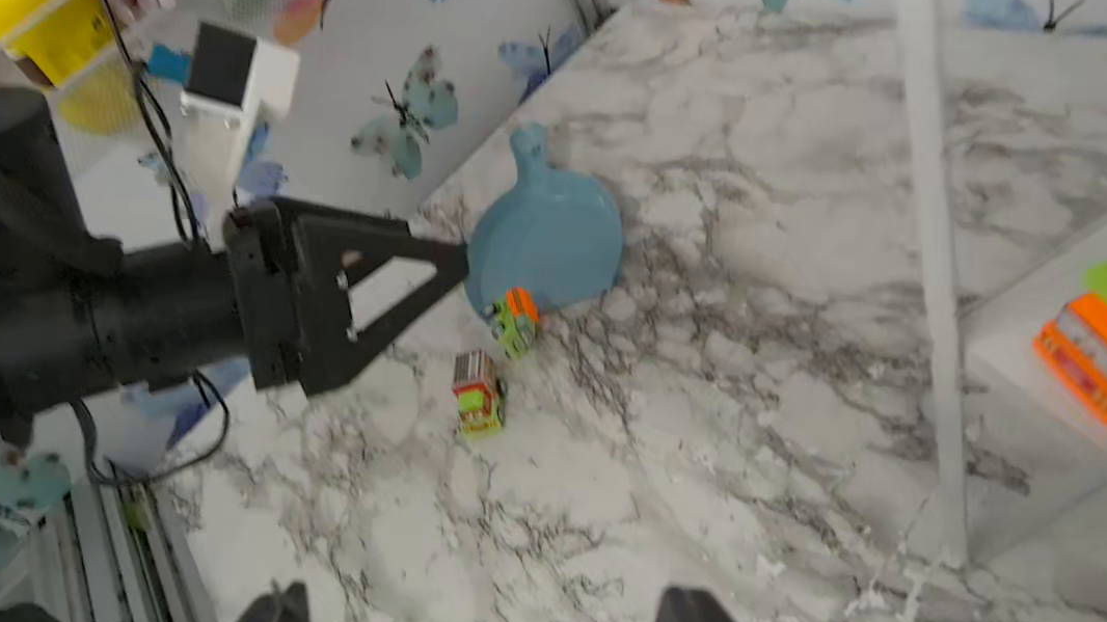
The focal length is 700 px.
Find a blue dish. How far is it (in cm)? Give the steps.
Location: (549, 228)
Endpoints: (481, 219), (620, 219)
Size in pixels = 620 − 481 = 139 px
Real size ≈ 12.7 cm
Distance = focal length × real size ÷ size in pixels = 700 × 12.7 ÷ 139 = 64.0 cm
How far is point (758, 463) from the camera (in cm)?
40.4
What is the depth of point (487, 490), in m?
0.48
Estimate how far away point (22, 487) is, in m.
0.67
